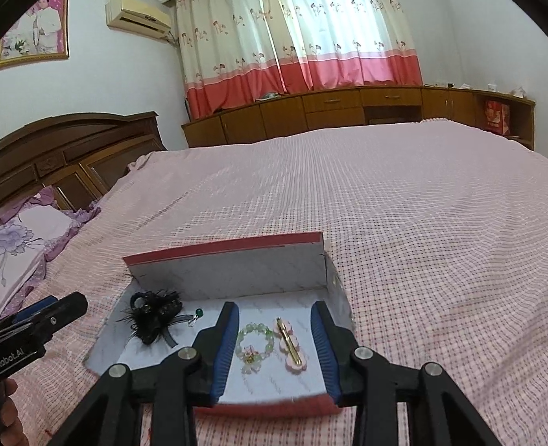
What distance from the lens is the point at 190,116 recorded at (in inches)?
89.88

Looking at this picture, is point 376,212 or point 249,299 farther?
point 376,212

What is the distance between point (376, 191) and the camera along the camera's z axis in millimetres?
452

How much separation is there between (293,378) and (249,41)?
8.396 ft

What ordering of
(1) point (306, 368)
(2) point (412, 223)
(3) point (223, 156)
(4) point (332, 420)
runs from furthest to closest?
1. (3) point (223, 156)
2. (2) point (412, 223)
3. (1) point (306, 368)
4. (4) point (332, 420)

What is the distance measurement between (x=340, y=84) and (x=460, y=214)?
2201 mm

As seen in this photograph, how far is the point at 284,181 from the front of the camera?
0.62m

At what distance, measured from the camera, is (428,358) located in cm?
15.9

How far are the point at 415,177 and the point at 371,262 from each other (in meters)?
0.31

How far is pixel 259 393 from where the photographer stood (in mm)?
182

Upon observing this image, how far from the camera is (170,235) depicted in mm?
509

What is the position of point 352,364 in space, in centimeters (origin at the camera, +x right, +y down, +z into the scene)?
(2.7, 4.7, 6.9)

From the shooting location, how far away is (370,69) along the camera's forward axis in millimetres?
1906

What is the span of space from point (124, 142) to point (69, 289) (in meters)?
1.26

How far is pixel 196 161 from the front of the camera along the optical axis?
3.495 feet

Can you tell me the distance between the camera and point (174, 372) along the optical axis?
6.4 centimetres

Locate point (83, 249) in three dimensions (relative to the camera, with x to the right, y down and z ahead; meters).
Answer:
(-0.549, 0.062, 0.531)

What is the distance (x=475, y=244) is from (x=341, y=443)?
30.4 centimetres

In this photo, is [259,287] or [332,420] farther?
[259,287]

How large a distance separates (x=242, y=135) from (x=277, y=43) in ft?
3.31

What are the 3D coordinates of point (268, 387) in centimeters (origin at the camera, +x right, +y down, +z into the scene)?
(-0.5, 15.2, 18.6)

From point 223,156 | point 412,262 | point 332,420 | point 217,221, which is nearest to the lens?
point 332,420

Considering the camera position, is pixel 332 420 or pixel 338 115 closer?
pixel 332 420
